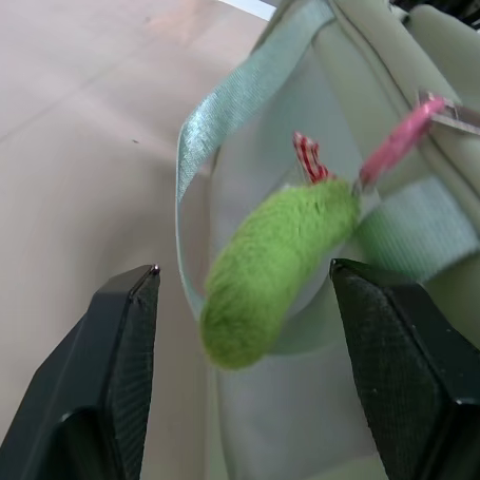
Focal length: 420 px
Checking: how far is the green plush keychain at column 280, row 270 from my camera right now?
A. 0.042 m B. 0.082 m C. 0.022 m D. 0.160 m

B

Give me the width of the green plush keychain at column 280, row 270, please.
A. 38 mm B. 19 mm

B

